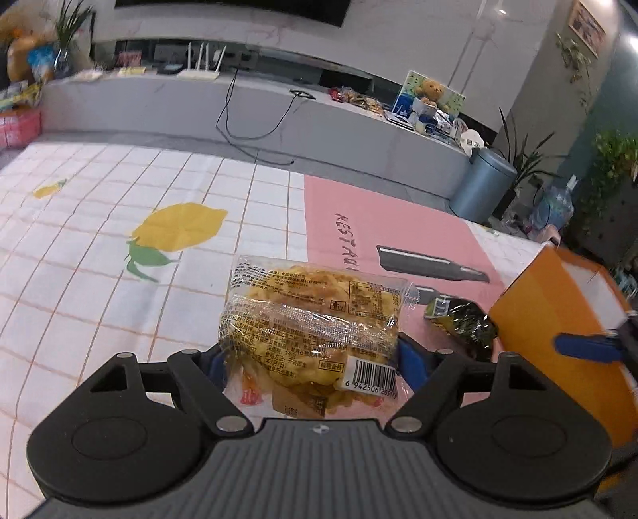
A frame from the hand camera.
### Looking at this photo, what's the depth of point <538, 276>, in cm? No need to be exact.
around 25 cm

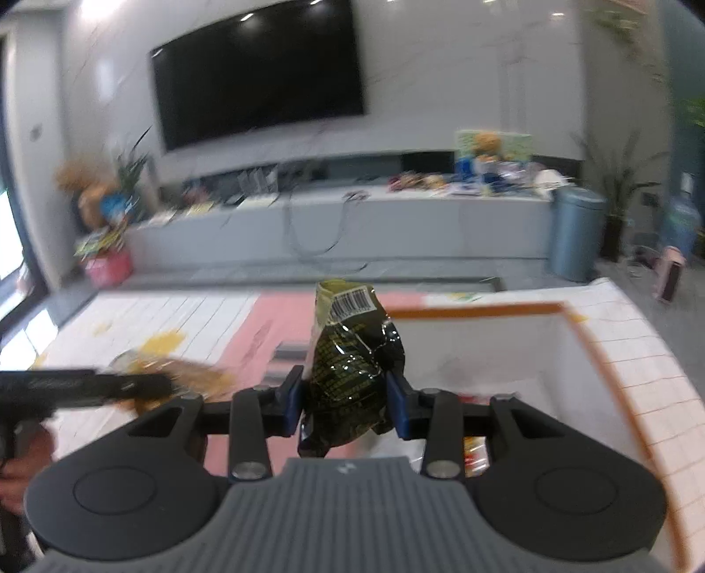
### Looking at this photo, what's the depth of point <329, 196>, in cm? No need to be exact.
around 156 cm

